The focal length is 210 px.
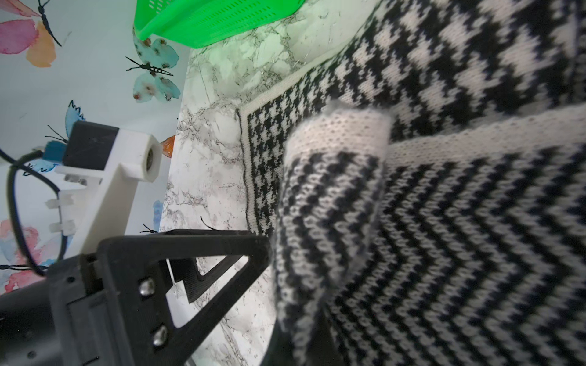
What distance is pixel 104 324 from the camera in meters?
0.08

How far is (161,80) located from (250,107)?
0.34 meters

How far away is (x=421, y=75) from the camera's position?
0.12 meters

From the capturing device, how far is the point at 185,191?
0.39 metres

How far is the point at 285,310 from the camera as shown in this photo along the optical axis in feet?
0.21

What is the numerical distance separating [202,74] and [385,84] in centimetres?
37.8

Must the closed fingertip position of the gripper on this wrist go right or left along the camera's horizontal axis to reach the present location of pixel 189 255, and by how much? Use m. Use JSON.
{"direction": "left", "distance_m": 0.053}

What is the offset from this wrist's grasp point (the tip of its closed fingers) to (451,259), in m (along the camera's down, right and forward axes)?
(-0.010, 0.089, 0.021)

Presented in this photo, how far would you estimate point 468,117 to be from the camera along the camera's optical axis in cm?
11.4

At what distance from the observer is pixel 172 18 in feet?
0.88

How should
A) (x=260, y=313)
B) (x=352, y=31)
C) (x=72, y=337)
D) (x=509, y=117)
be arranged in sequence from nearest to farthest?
1. (x=72, y=337)
2. (x=509, y=117)
3. (x=352, y=31)
4. (x=260, y=313)

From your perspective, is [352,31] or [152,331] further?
[352,31]

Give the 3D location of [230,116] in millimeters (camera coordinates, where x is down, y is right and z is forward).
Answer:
(-97, -101, 325)

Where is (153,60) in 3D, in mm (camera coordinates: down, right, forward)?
(-253, -315, 456)

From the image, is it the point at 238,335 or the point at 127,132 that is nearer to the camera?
the point at 127,132

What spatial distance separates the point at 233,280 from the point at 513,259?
0.472ft

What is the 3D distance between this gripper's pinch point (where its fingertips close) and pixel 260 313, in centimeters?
18.0

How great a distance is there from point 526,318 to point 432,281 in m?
0.04

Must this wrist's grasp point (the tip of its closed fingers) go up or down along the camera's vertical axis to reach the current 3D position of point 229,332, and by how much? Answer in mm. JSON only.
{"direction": "down", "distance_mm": 137}

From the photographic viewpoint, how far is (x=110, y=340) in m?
0.08

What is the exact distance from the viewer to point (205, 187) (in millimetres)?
348

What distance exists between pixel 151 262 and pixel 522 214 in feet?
0.57

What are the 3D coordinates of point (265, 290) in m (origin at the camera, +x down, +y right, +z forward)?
(0.120, -0.034, 0.242)

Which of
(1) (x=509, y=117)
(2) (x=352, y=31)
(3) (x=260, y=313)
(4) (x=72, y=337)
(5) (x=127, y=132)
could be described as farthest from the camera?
(3) (x=260, y=313)

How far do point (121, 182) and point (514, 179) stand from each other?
215 millimetres

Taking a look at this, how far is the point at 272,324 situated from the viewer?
23.1 cm

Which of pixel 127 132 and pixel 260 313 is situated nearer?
pixel 127 132
